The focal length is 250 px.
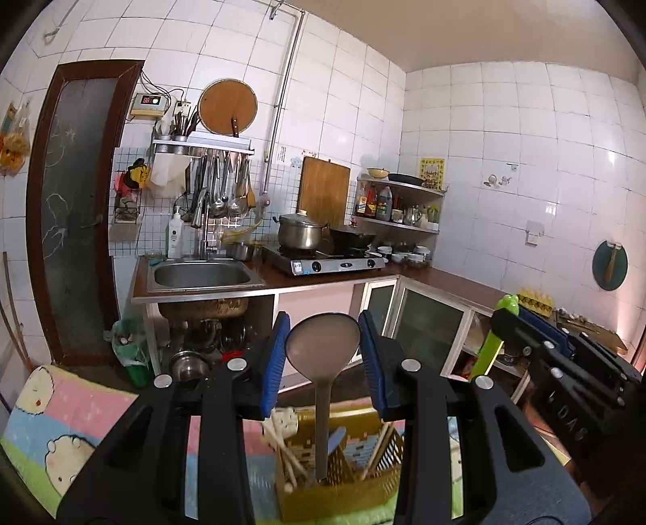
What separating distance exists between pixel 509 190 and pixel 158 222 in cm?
233.6

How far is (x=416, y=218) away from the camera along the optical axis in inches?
73.17

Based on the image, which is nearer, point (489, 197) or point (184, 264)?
point (184, 264)

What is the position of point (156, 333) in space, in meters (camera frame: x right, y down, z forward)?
(-1.024, 0.472, 1.239)

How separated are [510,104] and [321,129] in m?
1.585

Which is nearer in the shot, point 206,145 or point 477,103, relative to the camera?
point 206,145

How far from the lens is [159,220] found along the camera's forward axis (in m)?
1.150

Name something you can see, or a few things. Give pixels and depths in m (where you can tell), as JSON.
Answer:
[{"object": "yellow perforated basket", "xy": [388, 481]}, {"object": "cartoon-printed mat", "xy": [61, 412]}, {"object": "grey ladle", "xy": [323, 343], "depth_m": 0.108}]

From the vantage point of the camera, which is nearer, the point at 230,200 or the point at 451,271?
the point at 230,200

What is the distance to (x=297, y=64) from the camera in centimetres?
135.8

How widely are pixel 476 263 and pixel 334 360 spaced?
6.536ft

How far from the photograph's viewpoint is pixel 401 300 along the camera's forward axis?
63.00 inches

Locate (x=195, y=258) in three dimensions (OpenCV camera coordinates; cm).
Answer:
(-70.8, 0.6, 125.8)

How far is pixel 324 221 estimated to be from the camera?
1.826 metres

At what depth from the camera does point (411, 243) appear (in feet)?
7.055

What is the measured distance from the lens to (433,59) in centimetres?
163.0

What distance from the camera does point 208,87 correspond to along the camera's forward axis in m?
1.072

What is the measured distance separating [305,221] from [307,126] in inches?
30.25
